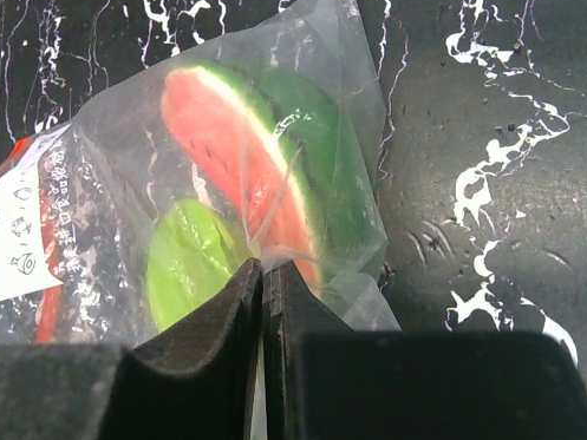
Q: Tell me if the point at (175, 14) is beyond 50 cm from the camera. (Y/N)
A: N
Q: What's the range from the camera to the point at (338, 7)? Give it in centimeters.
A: 24.6 cm.
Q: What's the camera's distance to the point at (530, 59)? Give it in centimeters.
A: That's 21.0 cm.
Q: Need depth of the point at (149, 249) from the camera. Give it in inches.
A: Estimated at 8.4 in.
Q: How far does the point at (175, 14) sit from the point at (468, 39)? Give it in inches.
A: It comes to 7.2 in.
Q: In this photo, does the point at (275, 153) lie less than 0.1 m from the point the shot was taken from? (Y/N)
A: N
